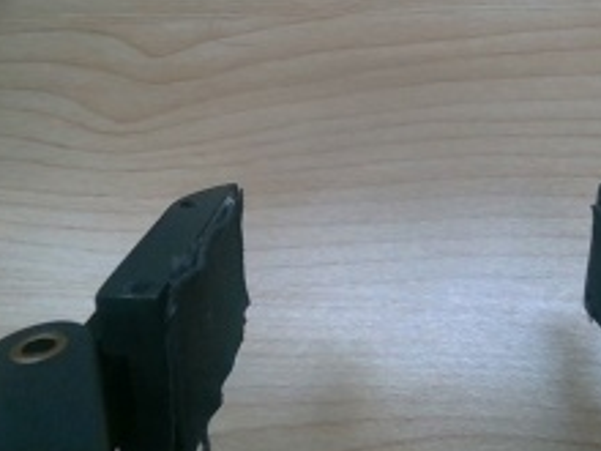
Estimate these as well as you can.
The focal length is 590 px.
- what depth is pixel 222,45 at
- ~18.8 centimeters
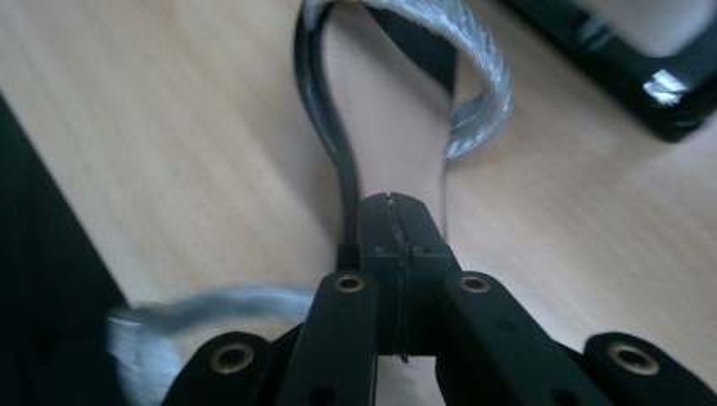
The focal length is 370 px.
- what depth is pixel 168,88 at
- ~20.2 centimeters
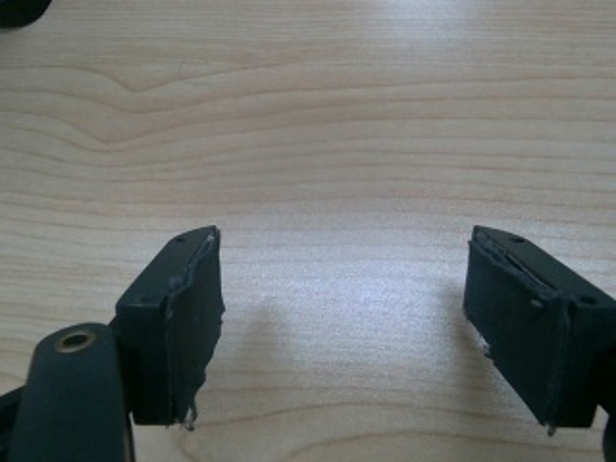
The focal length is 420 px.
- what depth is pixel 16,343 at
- ~13.0 centimeters
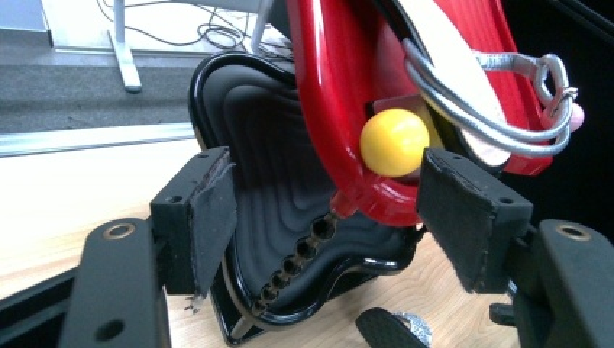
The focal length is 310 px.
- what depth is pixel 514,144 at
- ~11.6 centimeters
